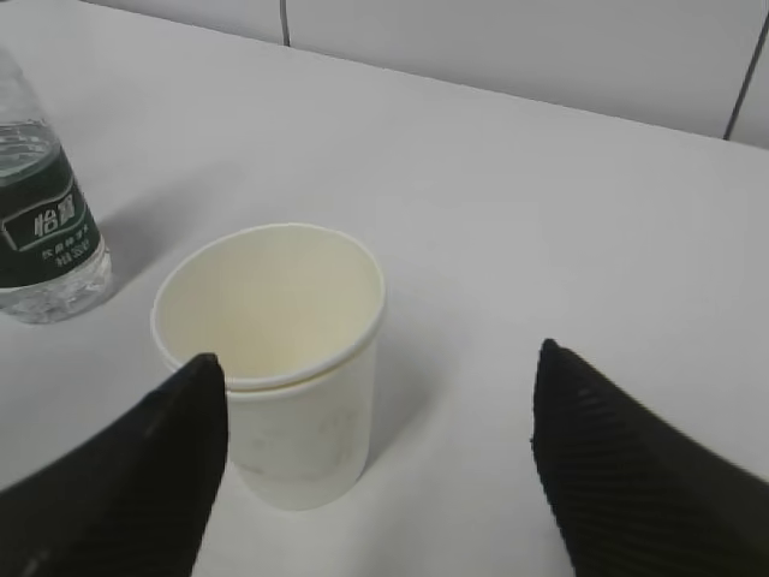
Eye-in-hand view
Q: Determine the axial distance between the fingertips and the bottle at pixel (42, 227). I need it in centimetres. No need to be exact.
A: Looks like 16 cm.
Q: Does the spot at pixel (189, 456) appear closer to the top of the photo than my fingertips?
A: No.
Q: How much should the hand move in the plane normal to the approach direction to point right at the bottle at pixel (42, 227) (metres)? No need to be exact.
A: The gripper should go 0.15 m to the left and 0.02 m down.
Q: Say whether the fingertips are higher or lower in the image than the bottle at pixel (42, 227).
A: The fingertips are lower in the image.
